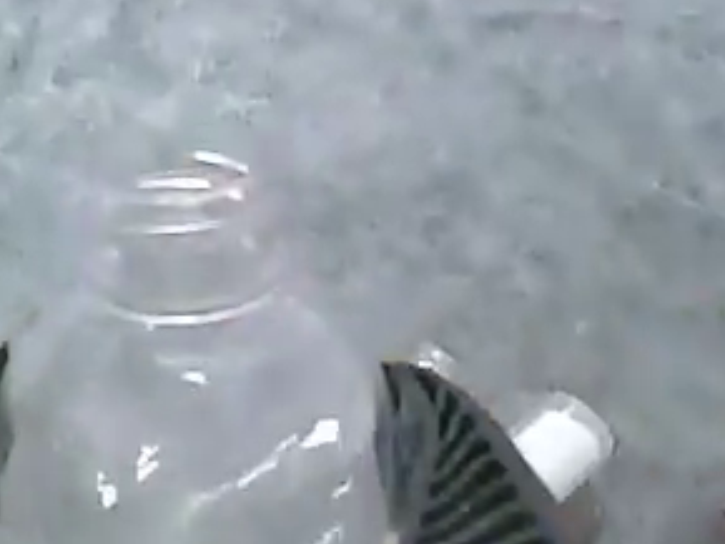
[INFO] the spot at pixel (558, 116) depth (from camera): 30 centimetres
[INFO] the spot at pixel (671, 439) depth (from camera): 28 centimetres
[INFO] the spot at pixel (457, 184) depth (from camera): 28 centimetres
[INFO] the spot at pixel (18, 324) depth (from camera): 24 centimetres
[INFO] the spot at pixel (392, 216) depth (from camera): 28 centimetres
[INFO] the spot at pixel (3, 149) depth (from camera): 25 centimetres
